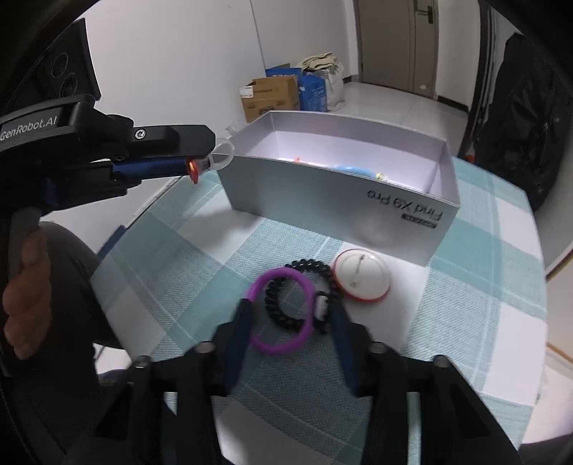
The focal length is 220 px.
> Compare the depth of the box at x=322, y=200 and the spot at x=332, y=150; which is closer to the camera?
The box at x=322, y=200
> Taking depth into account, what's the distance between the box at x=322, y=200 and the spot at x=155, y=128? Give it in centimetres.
11.1cm
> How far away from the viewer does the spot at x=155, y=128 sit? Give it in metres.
0.075m
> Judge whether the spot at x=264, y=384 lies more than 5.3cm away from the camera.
Yes
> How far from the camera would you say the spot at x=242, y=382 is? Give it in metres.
0.115m
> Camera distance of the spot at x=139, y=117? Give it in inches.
24.3in
